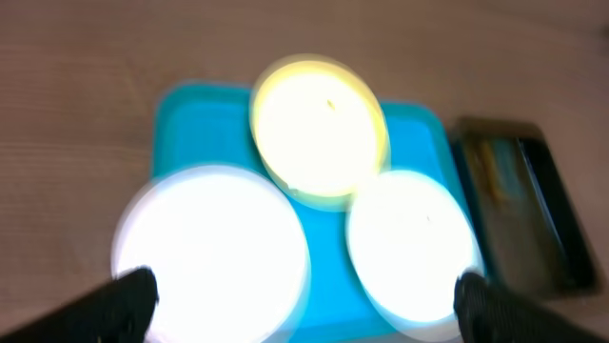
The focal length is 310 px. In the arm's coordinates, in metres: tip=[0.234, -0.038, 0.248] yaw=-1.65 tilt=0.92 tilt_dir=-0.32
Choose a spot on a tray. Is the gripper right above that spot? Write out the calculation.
Tray: at (204, 136)
Where the gripper would land: (229, 302)
Gap right in the image ≈ -0.051 m
Gap up in the image ≈ 0.192 m
Image right, in the arm's axes = (cos(yaw), sin(yaw)) = (cos(-1.65), sin(-1.65)) = (-0.079, -0.997)
Image up, in the arm's axes = (-sin(yaw), cos(yaw)) = (0.997, -0.079)
Move = gap right · image right + gap up · image up = -0.051 · (-0.079, -0.997) + 0.192 · (0.997, -0.079) = (0.195, 0.036) m
New position = tip + move = (0.234, -0.038) + (0.195, 0.036) = (0.429, -0.002) m
Distance to move = √(0.195² + 0.036²) = 0.198 m
Lined up (within 0.02 m)? 0.198 ≥ 0.02, so no
